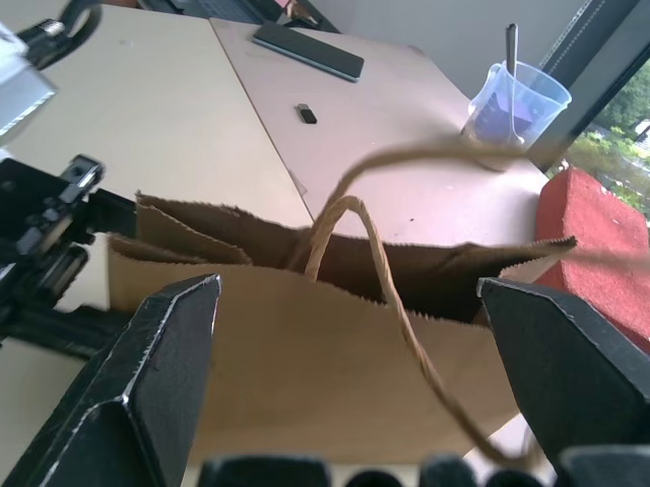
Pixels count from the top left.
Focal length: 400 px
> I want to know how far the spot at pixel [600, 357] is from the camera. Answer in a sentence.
The camera is 6.4 centimetres from the spot at pixel [600, 357].
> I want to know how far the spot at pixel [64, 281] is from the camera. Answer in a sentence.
I'd say 17.0 centimetres.
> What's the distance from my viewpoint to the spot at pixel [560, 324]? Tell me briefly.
About 7.4 centimetres.
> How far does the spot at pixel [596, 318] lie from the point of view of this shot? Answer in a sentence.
The camera is 7.2 centimetres from the spot at pixel [596, 318].
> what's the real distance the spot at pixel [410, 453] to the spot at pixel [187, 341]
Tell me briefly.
Somewhere around 16.5 centimetres.
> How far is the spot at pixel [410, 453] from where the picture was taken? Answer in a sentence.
The spot at pixel [410, 453] sits about 19.8 centimetres away.
